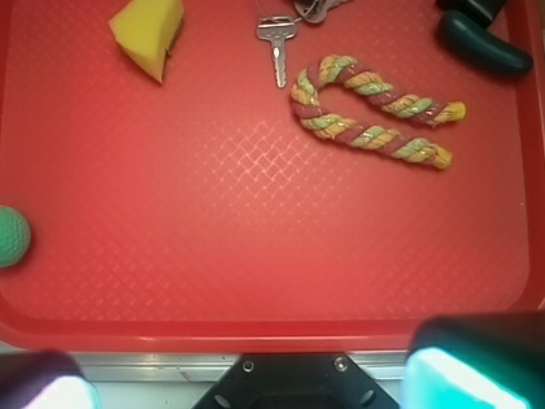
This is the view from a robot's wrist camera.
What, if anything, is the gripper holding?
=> Nothing
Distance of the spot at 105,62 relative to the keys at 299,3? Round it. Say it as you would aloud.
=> Fifteen centimetres.
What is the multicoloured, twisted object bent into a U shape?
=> A piece of rope
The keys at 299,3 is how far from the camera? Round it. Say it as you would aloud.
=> Thirty-two centimetres.
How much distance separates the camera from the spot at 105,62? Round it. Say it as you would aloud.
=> Thirty-one centimetres.
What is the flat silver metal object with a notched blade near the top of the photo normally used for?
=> Opening a lock
